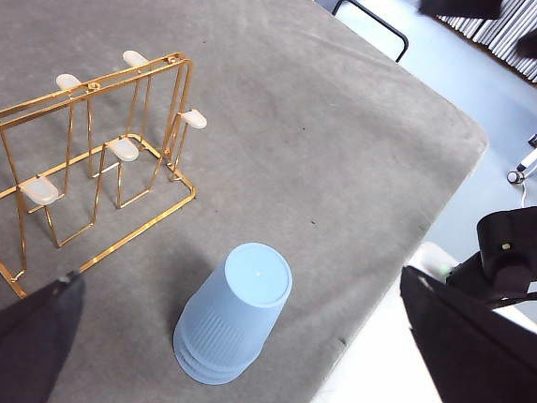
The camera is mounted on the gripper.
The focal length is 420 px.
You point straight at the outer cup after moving 1 cm to the left and 16 cm down.
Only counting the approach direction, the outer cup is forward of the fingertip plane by 18 cm.
